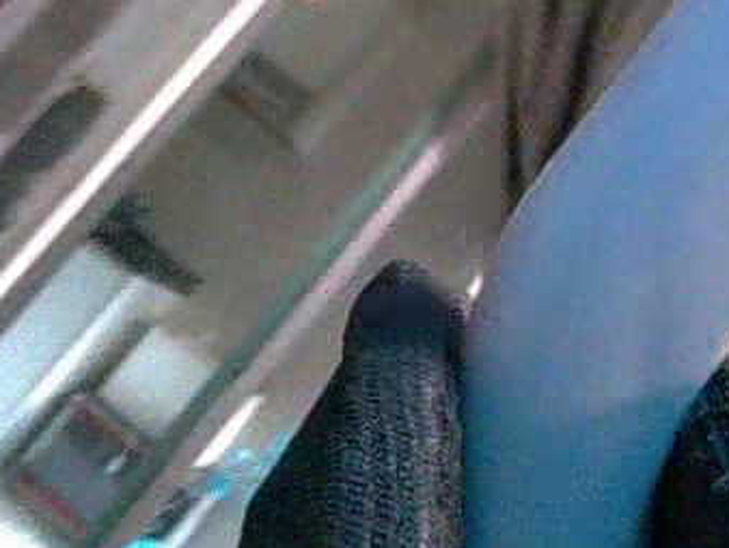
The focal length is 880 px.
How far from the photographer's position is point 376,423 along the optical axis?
0.219ft

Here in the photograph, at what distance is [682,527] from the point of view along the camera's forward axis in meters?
0.07

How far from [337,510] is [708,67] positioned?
4.4 cm

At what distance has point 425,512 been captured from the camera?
6.1cm

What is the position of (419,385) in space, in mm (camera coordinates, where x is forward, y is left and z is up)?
(72, -5, -9)

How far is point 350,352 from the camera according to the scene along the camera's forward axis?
0.256 ft

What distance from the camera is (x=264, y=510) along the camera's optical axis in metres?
0.07

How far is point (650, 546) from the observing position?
77mm

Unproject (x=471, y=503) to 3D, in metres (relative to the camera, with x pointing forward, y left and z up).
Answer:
(0.078, -0.010, -0.021)

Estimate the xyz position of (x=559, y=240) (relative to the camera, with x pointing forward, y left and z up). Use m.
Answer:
(0.071, -0.016, 0.003)

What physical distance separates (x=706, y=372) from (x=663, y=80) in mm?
25

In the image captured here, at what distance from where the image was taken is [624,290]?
0.07m

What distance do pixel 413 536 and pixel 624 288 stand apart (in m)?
0.03

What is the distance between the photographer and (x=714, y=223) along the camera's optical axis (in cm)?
6.6

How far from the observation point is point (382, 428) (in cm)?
6.6
